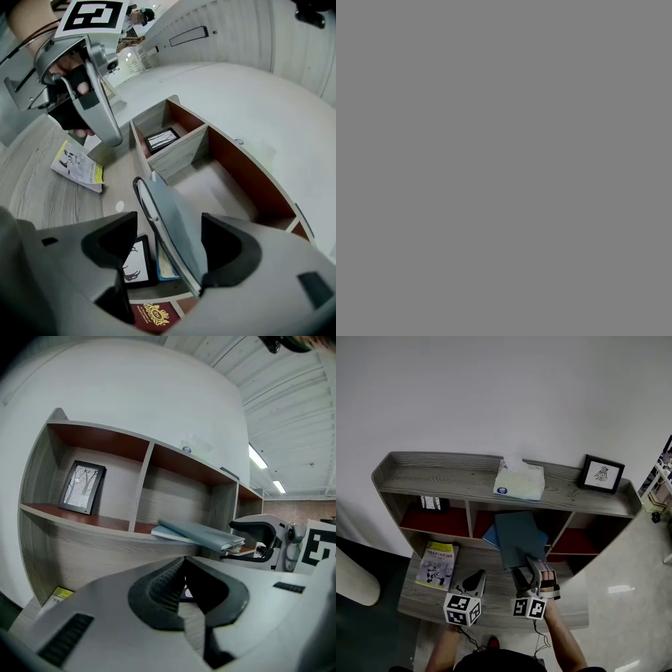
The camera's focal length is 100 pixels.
Q1. Compute the depth of the point at (94, 557) in camera coordinates. In inches, please.
A1. Looks like 10.9 in.

Q2. What's the camera depth reading for the point at (259, 463) (inches)?
A2. It's roughly 58.5 in from the lens.

Q3. What's the distance to the point at (152, 573) from the camera position (inches)?
A3. That's 2.9 in.

Q4. Estimate depth: the point at (222, 421). In inches, please.
A4. Approximately 18.3 in.

